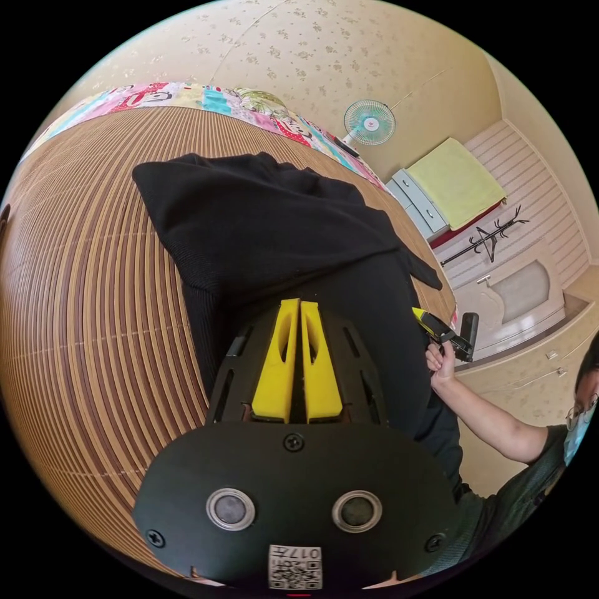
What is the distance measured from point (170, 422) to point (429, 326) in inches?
21.92

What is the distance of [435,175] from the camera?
5.309ft

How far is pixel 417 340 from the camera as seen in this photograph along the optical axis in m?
0.38

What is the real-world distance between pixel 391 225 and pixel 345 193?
172 mm

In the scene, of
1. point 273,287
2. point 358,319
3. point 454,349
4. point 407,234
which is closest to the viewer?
point 273,287

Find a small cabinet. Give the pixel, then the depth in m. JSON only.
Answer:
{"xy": [417, 202], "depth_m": 1.851}

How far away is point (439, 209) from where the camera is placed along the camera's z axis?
1691 mm

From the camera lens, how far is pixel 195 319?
12.2 centimetres

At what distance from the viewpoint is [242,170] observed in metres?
0.25

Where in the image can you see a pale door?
[523,293]

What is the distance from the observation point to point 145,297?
119mm

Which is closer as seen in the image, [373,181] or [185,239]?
[185,239]

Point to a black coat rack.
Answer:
(490,238)

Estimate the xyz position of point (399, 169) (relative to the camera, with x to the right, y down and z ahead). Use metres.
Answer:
(1.449, -2.052, 1.933)

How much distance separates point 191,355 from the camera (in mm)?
132

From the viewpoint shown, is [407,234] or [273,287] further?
[407,234]

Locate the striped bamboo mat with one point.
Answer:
(81,311)

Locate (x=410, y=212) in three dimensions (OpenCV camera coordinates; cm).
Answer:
(148.0, -127.5, 194.4)

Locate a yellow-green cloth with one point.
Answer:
(458, 181)

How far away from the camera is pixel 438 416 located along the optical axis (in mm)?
377

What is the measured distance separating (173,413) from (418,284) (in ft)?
2.42

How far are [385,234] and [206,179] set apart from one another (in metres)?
0.45
